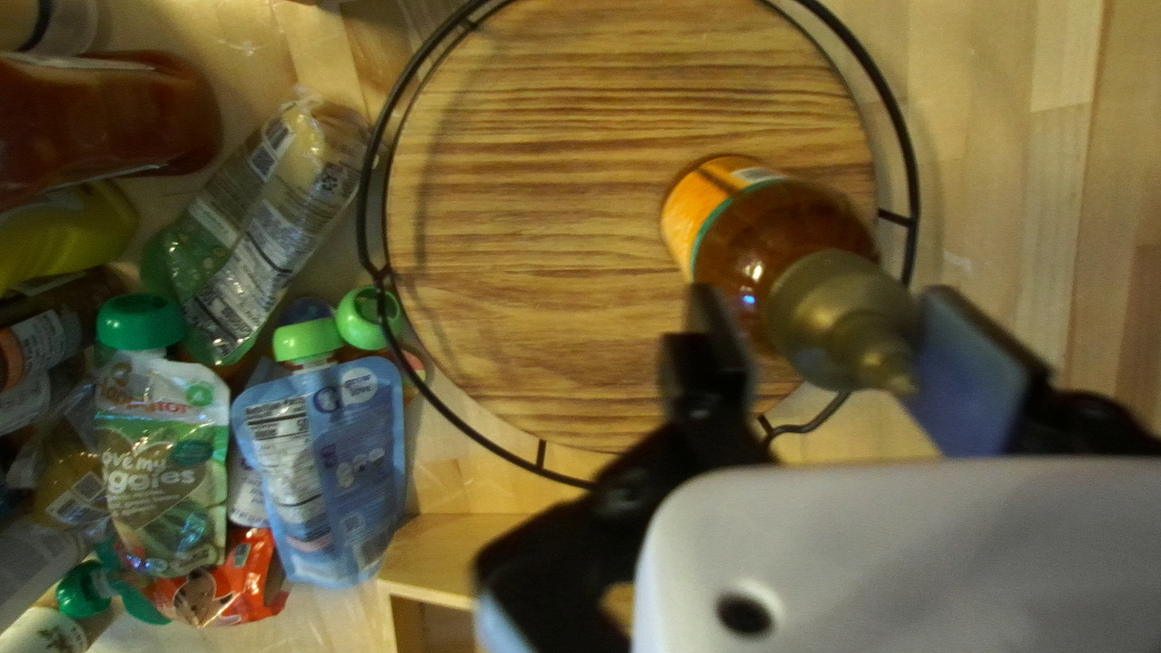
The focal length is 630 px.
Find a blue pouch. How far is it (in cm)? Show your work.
Position in the image: (316, 420)
Endpoints: (265, 494), (404, 460)
Apparent size = sqrt((404 - 265)^2 + (494 - 460)^2) = 143 px
True size: about 7.3 cm
Depth = focal length * true size / apparent size = 630 * 7.3 / 143 = 32.2 cm
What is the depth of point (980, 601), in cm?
6.7
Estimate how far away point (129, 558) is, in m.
0.339
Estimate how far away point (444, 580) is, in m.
0.331
